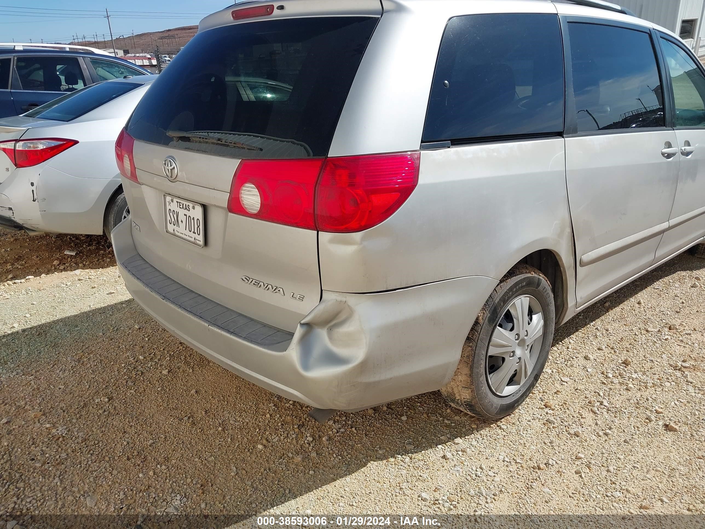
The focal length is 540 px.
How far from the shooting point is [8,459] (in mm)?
2283

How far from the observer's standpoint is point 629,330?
3330 mm

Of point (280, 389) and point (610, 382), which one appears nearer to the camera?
point (280, 389)

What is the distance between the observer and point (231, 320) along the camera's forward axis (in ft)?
6.67

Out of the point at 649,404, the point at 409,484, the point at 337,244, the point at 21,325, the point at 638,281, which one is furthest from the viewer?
the point at 638,281

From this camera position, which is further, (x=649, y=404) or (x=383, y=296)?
(x=649, y=404)

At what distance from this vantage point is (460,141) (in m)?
1.94

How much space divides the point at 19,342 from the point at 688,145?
4.19 meters

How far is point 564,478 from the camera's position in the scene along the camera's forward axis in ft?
7.18

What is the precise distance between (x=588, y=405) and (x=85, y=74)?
7159mm

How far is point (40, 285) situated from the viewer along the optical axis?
13.6 ft

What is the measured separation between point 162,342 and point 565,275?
89.8 inches

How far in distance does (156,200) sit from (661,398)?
2.58m

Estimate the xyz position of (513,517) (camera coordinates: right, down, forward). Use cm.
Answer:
(60, 94, 201)

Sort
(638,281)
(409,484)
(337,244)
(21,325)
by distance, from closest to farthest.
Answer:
1. (337,244)
2. (409,484)
3. (21,325)
4. (638,281)

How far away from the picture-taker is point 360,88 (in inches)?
68.4

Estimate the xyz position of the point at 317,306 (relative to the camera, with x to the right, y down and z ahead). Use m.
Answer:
(-0.11, 0.14, 1.79)

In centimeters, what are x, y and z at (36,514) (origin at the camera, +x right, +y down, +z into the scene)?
(-118, 93, 202)

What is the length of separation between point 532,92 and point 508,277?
787 millimetres

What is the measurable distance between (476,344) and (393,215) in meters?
0.73

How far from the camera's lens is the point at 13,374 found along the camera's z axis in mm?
2916

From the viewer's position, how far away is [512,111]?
2.15 meters

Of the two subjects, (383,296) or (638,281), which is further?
(638,281)
